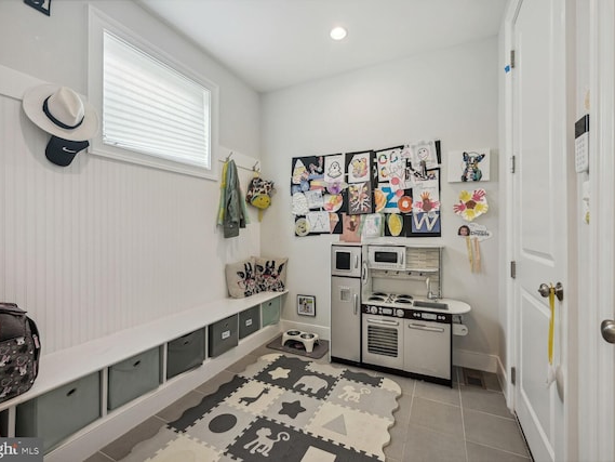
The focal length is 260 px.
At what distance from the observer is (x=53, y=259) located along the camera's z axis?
1605mm

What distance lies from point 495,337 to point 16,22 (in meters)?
3.92

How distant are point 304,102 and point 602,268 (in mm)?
3027

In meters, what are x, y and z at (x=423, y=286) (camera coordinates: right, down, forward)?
(1.12, 0.53, 2.49)

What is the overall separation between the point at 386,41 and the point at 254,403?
10.5 feet

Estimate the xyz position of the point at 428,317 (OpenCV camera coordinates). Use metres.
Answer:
(0.98, 0.70, 2.08)

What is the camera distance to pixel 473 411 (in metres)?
1.73

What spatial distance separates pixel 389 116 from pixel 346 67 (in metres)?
0.73

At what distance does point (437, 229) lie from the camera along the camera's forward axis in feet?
7.97

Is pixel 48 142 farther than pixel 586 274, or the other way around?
pixel 48 142

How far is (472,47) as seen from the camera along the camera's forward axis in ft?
7.63

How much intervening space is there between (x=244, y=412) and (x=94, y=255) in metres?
1.46

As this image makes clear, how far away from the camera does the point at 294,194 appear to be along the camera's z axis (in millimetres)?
3121

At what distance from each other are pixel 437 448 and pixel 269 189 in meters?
2.72

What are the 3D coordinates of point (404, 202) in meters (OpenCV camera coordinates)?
(0.97, -0.28, 2.56)

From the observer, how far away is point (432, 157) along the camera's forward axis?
244 centimetres

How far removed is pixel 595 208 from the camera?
0.77m

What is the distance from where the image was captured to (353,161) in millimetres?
2812

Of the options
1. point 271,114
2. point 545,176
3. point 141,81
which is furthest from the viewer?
point 271,114

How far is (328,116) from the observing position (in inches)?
117

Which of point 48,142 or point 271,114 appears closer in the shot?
point 48,142

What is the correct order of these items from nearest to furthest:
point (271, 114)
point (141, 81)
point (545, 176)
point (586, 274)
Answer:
point (586, 274), point (545, 176), point (141, 81), point (271, 114)

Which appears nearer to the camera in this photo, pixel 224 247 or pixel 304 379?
pixel 304 379
